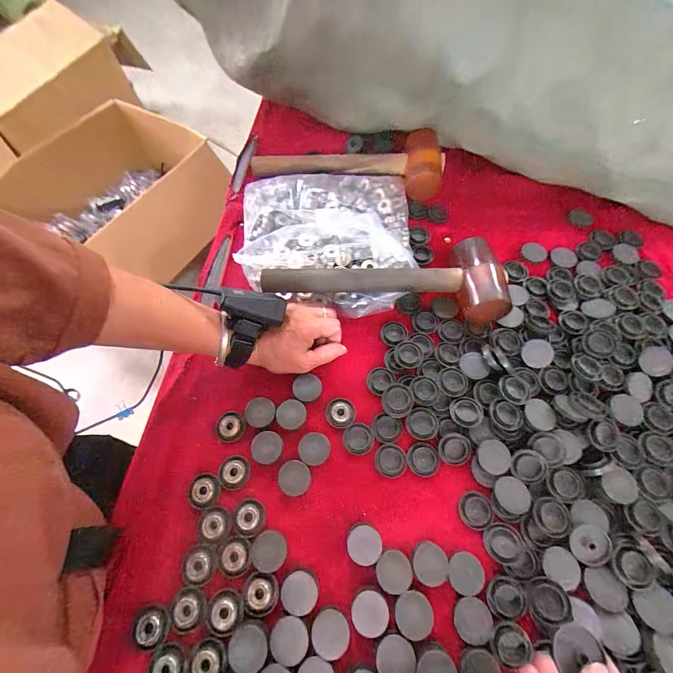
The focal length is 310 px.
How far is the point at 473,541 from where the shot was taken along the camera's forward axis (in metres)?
0.299

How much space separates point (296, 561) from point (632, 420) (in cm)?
37.6

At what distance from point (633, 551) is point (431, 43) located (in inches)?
27.00

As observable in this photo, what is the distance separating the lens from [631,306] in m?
0.384

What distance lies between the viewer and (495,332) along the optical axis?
379 millimetres

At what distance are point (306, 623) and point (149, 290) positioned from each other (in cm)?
32.6

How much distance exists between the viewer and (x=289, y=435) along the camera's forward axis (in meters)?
0.335

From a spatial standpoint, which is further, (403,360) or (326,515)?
(403,360)

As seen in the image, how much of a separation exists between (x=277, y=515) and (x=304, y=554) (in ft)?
0.139

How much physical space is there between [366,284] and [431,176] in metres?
0.230

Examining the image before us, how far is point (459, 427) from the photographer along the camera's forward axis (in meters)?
0.333

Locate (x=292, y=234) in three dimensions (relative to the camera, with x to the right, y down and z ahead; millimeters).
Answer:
(-54, -125, 384)

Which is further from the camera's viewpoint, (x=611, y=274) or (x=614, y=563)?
(x=611, y=274)

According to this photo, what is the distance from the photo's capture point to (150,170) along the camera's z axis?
1.315 m

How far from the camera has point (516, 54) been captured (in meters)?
0.349

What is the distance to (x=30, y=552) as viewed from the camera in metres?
0.181

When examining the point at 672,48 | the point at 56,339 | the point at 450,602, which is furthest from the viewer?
the point at 672,48

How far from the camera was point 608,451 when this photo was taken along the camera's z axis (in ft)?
1.036

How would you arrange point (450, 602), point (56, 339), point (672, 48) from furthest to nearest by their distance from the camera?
point (672, 48)
point (450, 602)
point (56, 339)

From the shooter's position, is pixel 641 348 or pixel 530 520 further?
pixel 641 348

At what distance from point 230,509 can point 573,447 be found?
352 millimetres

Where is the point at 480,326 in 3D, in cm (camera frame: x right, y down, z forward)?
(17.9, -1.2, 38.7)

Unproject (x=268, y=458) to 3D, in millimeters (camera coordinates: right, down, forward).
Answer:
(-71, 128, 326)
